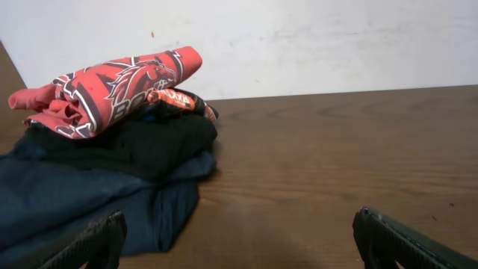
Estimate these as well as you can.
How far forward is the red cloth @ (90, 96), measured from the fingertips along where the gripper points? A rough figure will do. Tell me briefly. Approx. 16 cm.
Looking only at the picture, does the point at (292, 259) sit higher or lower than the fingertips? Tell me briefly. In the picture, the point at (292, 259) appears lower than the fingertips.
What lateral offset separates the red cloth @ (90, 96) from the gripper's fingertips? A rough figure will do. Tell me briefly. Approximately 15 cm left.
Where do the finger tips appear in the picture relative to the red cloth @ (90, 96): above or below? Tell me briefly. In the picture, the finger tips are below the red cloth @ (90, 96).
